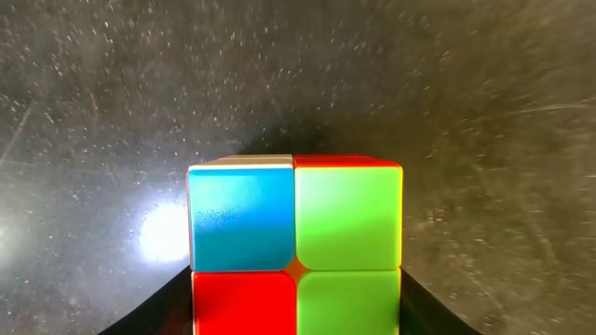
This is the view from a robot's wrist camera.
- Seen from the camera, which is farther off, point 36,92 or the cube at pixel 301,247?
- point 36,92
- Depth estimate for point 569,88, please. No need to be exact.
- 120 millimetres
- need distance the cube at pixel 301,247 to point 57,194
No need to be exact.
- 109 millimetres
